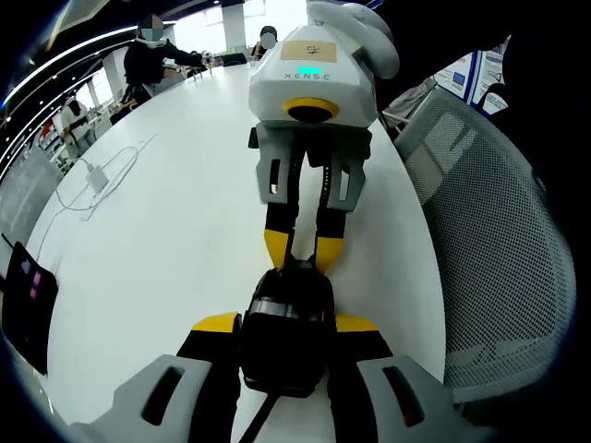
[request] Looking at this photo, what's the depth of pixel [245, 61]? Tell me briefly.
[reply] Depth: 125.8 cm.
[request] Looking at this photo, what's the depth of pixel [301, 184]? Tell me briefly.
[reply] Depth: 25.5 cm.
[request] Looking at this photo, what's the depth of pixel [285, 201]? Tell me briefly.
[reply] Depth: 15.4 cm.
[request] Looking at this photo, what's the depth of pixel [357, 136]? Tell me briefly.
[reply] Depth: 13.0 cm.
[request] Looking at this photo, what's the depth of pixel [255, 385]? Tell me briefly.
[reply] Depth: 7.5 cm.
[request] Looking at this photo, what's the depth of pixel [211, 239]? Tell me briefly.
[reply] Depth: 20.7 cm.
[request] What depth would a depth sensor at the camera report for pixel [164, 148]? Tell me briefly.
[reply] Maybe 34.3 cm.
